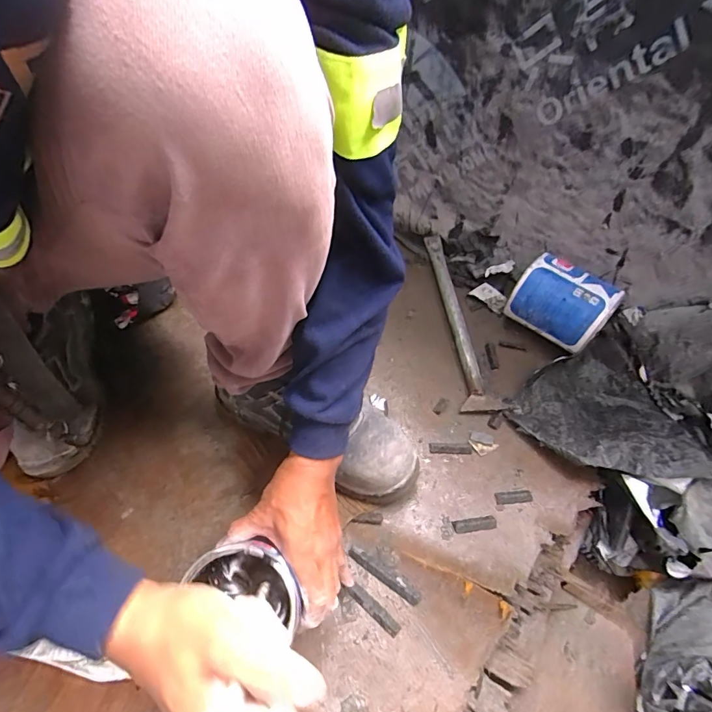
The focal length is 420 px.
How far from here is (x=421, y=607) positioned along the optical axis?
436mm

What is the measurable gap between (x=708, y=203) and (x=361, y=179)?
48.6cm

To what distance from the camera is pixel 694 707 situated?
354mm

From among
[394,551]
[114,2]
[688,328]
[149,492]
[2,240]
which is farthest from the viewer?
[688,328]

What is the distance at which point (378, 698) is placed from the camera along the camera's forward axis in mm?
384

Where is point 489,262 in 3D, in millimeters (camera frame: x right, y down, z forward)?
(224, -154, 747)

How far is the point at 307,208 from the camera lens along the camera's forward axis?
0.726ft

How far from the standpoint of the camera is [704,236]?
56.6 centimetres

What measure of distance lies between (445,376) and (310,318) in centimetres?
35.1

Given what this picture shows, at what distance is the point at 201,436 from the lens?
0.57 metres

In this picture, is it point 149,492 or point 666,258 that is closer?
point 149,492

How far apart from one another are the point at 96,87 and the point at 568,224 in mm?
644

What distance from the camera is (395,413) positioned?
0.61 metres

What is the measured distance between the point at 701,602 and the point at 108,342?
865 mm

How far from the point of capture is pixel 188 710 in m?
0.19

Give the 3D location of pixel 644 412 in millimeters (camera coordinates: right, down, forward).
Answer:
(366, 76, 554)

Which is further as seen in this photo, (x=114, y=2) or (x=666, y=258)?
(x=666, y=258)

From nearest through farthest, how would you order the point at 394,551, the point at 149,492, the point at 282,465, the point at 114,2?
the point at 114,2
the point at 282,465
the point at 394,551
the point at 149,492

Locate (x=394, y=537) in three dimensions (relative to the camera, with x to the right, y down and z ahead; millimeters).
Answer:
(44, 217, 482)

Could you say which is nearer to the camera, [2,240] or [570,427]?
[2,240]

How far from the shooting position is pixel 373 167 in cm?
28.2

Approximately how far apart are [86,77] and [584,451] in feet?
1.88

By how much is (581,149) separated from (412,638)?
61.9 centimetres
